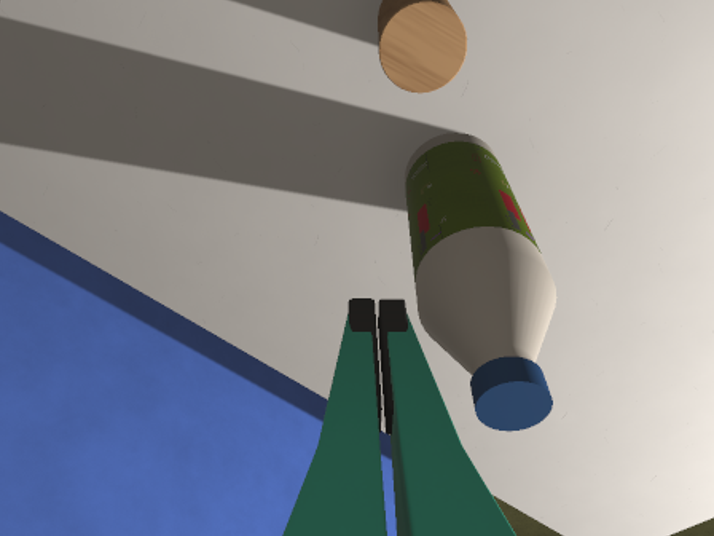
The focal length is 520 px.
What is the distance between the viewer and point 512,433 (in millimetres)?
539

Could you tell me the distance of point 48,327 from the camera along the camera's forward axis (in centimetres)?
58.9

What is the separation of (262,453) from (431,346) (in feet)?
1.085

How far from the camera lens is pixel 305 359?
1.590 ft

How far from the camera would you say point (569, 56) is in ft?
1.049

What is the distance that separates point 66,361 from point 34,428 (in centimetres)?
8.4

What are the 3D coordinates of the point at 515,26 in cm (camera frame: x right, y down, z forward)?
(9.6, -14.6, 31.0)

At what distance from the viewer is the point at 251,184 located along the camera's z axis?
37.8cm

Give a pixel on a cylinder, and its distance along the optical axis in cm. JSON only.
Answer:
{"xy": [419, 37], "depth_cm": 24.5}

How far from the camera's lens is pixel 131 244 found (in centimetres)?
41.3

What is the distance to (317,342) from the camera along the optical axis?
1.544 ft

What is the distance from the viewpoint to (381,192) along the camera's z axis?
0.379m

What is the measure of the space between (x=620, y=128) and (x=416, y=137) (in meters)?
0.135

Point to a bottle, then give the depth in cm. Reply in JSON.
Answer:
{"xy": [480, 276], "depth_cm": 23.3}

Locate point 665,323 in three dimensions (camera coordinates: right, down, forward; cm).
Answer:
(26.2, 4.6, 44.6)
